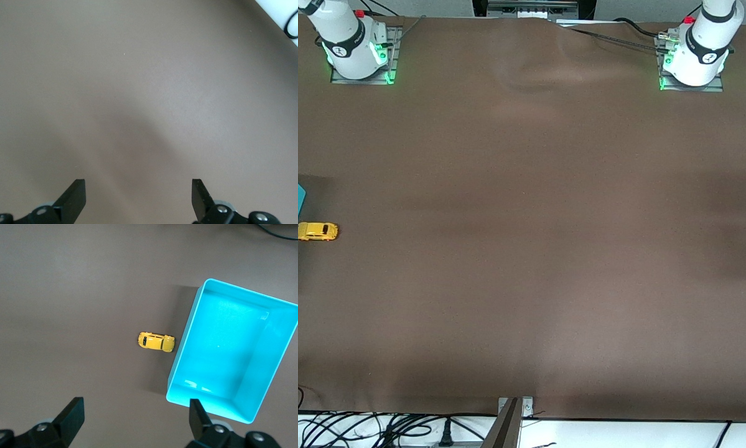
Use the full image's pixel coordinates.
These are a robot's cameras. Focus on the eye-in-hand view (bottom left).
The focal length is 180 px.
### If I'm looking through this camera, how far away is the car at 156,342?
50.7 cm

### Homework: in the wrist camera image, how far above or below the gripper axis is the car at 156,342?
up: 0.3 cm

### Should you shift left or right to be lined up with the car at 156,342?
right

